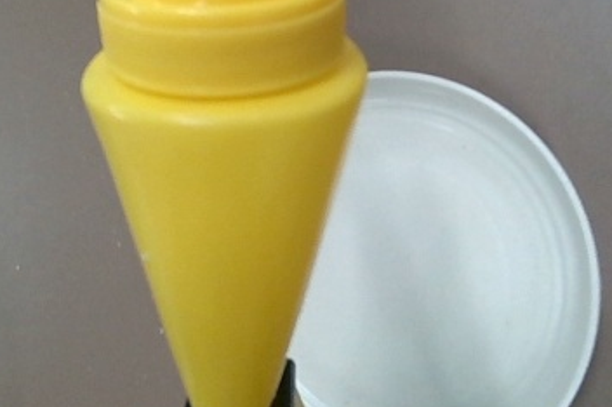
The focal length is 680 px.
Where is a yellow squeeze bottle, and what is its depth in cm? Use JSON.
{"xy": [223, 89], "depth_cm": 9.2}
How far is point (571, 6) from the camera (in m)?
0.310
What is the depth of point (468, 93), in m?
0.304
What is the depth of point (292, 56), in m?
0.093
